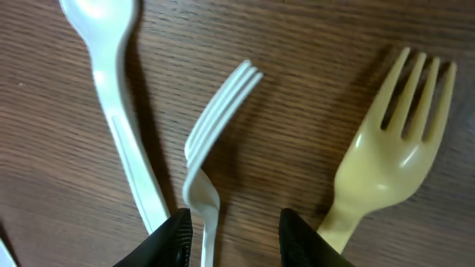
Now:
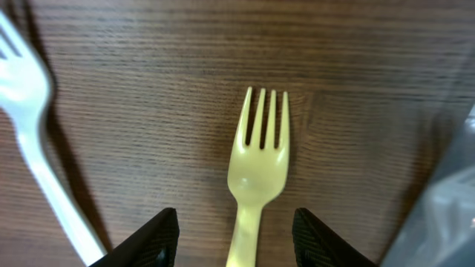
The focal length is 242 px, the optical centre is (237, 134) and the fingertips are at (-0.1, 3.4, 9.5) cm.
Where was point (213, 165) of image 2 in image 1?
[315, 148]
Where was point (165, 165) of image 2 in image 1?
[252, 137]
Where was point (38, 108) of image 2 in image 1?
[116, 44]
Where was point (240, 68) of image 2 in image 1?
[396, 19]
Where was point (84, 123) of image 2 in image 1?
[164, 68]
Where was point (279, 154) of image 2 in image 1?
[425, 150]
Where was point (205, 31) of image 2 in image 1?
out of view
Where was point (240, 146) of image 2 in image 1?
[370, 130]
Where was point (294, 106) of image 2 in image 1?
[458, 86]
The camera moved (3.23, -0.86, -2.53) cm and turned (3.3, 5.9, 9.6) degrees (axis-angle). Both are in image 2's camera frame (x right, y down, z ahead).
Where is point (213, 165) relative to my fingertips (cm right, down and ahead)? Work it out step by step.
Match in image 1: (315, 148)
Lens distortion: small
Without the rotation = (315, 148) rotated by (-3.3, -5.9, -9.6) degrees = (291, 151)
Shift in x = 291 - 213 = 78 px
Pixels from centre = 291 - 237 = 54 px
Depth = (focal length * move right - pixels from centre * move ahead) / shift = (242 * 3.23 - 54 * (-2.53)) / 78 = (781.66 - (-136.62)) / 78 = 918.28 / 78 = 11.8 cm
Right of the camera = (x - centre x) * depth / focal length = (213 - 237) * 11.8 / 242 = -1.2 cm
Down from the camera = (y - centre y) * depth / focal length = (165 - 134) * 11.8 / 242 = 1.5 cm
From the fingertips = (right, down, depth) - fingertips = (-1.2, 1.5, 11.8) - (-0.1, 3.4, 9.5) = (-1.1, -1.9, 2.3) cm
Between the fingers? no
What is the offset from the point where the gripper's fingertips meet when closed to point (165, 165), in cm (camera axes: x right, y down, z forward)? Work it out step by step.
Match in image 1: (252, 137)
Lens distortion: small
Without the rotation = (252, 137) rotated by (-3.3, -5.9, -9.6) degrees = (229, 150)
Shift in x = 229 - 165 = 64 px
Pixels from centre = 229 - 237 = -8 px
Depth = (focal length * move right - pixels from centre * move ahead) / shift = (242 * 3.23 - (-8) * (-2.53)) / 64 = (781.66 - 20.24) / 64 = 761.42 / 64 = 11.9 cm
Right of the camera = (x - centre x) * depth / focal length = (165 - 237) * 11.9 / 242 = -3.5 cm
Down from the camera = (y - centre y) * depth / focal length = (165 - 134) * 11.9 / 242 = 1.5 cm
From the fingertips = (right, down, depth) - fingertips = (-3.5, 1.5, 11.9) - (-0.1, 3.4, 9.5) = (-3.4, -1.9, 2.4) cm
Between the fingers? no
